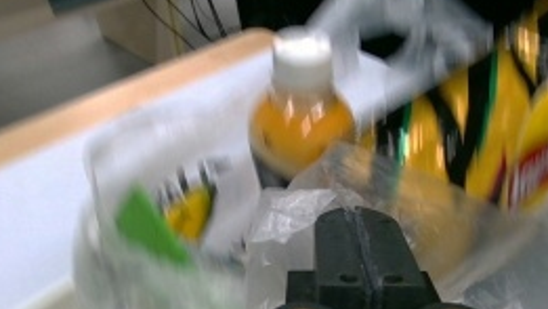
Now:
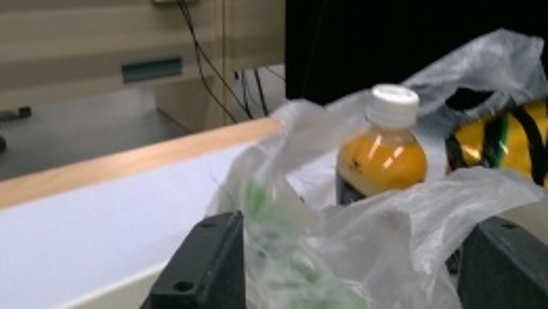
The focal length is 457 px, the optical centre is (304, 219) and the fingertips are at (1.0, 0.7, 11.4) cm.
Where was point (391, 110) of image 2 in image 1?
[297, 74]
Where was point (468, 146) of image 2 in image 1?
[360, 148]
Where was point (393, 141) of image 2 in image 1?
[309, 102]
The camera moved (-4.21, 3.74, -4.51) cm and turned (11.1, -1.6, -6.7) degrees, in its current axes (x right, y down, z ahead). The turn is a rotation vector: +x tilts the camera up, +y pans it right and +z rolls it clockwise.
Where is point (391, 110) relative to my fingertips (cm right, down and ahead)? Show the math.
Match in image 1: (297, 74)
Lens distortion: small
Without the rotation = (297, 74) rotated by (-11.1, 1.6, 6.7) degrees = (321, 168)
Shift in x = 321 - 391 = -70 px
Pixels from centre = 321 - 304 = 17 px
Depth = (focal length * move right - pixels from centre * move ahead) / shift = (457 * (-4.21) - 17 * (-4.51)) / (-70) = (-1923.97 - (-76.67)) / (-70) = -1847.3 / (-70) = 26.4 cm
Right of the camera = (x - centre x) * depth / focal length = (391 - 304) * 26.4 / 457 = 5.0 cm
Down from the camera = (y - centre y) * depth / focal length = (110 - 219) * 26.4 / 457 = -6.3 cm
From the fingertips = (right, down, depth) - fingertips = (5.0, -6.3, 26.4) - (1.0, 0.7, 11.4) = (4.0, -7.0, 15.0) cm
Between the fingers? no
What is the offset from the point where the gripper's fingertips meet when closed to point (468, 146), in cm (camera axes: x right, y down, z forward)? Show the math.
Match in image 1: (360, 148)
Lens distortion: small
Without the rotation = (360, 148) rotated by (-11.1, 1.6, 6.7) degrees = (375, 245)
Shift in y = 245 - 146 = 99 px
Pixels from centre = 245 - 219 = 26 px
Depth = (focal length * move down - pixels from centre * move ahead) / shift = (457 * 3.74 - 26 * (-4.51)) / 99 = (1709.18 - (-117.26)) / 99 = 1826.44 / 99 = 18.4 cm
Right of the camera = (x - centre x) * depth / focal length = (468 - 304) * 18.4 / 457 = 6.6 cm
Down from the camera = (y - centre y) * depth / focal length = (146 - 219) * 18.4 / 457 = -2.9 cm
From the fingertips = (right, down, depth) - fingertips = (6.6, -2.9, 18.4) - (1.0, 0.7, 11.4) = (5.6, -3.6, 7.0) cm
Between the fingers? no
